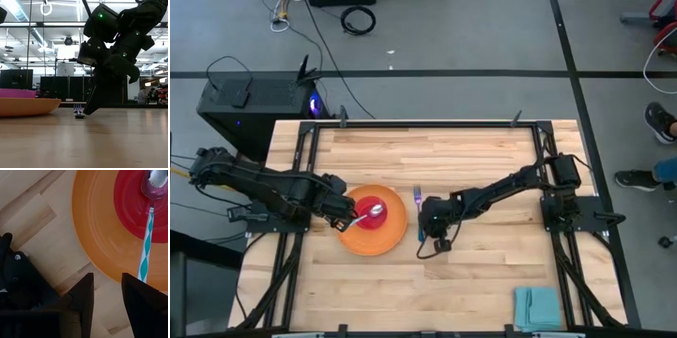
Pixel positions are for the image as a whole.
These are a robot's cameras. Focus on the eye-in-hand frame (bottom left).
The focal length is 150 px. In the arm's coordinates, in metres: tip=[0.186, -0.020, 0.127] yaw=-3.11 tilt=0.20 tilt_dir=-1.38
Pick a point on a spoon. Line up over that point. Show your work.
Spoon: at (148, 231)
Where the gripper would land: (104, 254)
Error right in the image ≈ 0.054 m
Error up in the image ≈ 0.036 m
Image right, in the arm's axes = (cos(yaw), sin(yaw)) = (cos(-3.11), sin(-3.11)) = (-1.000, -0.032)
Image up, in the arm's axes = (-sin(yaw), cos(yaw)) = (0.032, -1.000)
Move = error right × image right + error up × image up = 0.054 × (-1.000, -0.032) + 0.036 × (0.032, -1.000) = (-0.053, -0.038) m
Target = tip + move = (0.186, -0.020) + (-0.053, -0.038) = (0.133, -0.058) m
Length of the move = √((-0.053)² + (-0.038)²) = 0.065 m
Lined up before moving (within 0.02 m)? 0.065 ≥ 0.02, so no
